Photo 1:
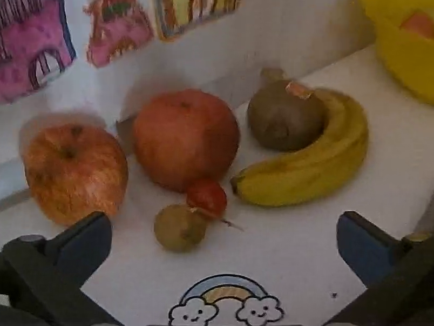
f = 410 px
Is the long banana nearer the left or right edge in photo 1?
Right

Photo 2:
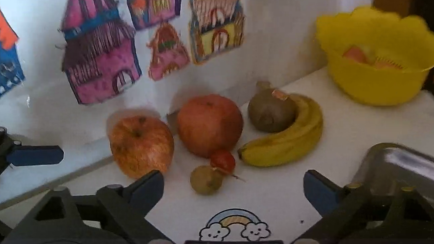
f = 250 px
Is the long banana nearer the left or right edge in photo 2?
Right

